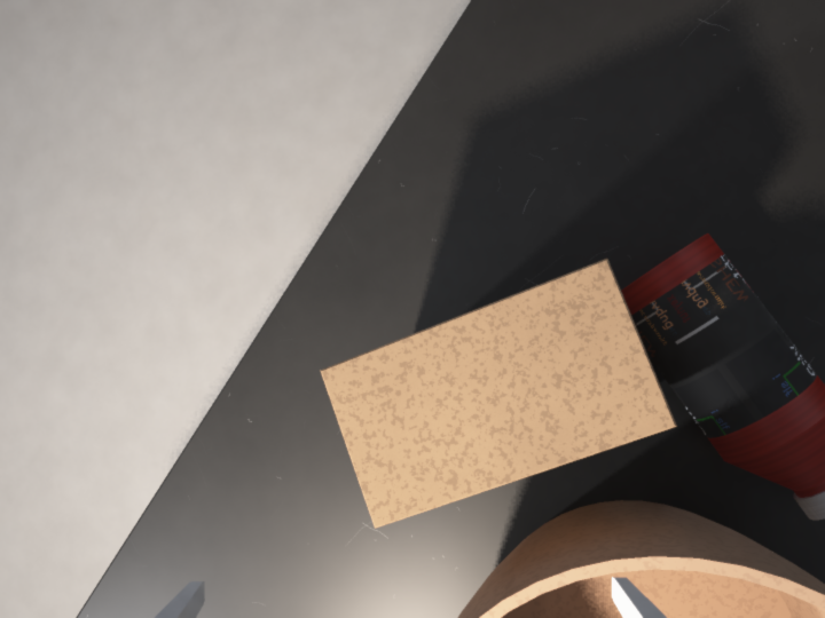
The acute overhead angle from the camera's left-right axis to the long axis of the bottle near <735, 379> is 56°.
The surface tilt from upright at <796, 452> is 56°.
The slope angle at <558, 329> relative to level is 0°.
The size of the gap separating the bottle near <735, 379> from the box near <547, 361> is 0.005 meters.
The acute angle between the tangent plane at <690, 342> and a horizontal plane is 26°.
